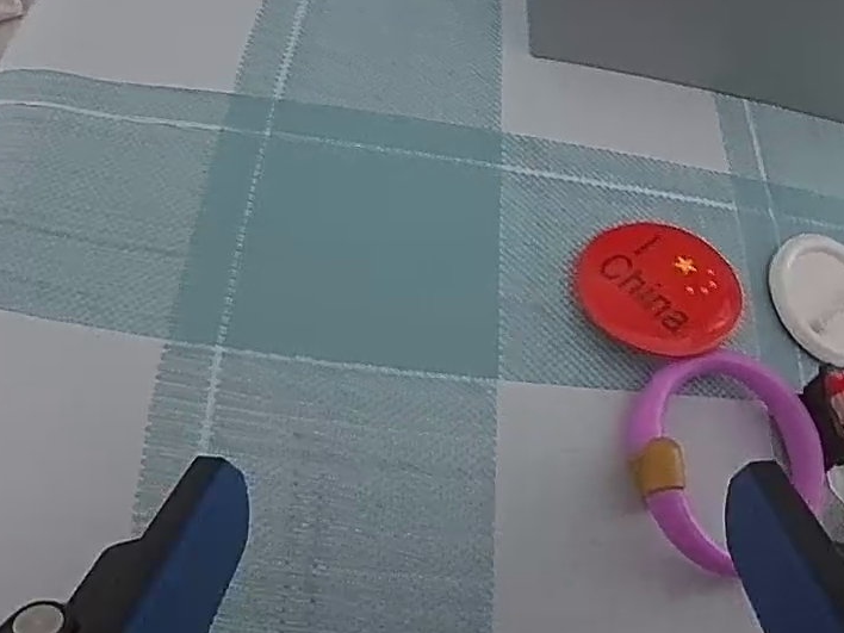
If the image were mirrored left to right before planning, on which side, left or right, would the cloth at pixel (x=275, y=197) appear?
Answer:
right
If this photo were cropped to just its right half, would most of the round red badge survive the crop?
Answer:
yes
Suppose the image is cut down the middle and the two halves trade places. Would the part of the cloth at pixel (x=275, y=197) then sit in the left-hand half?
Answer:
no
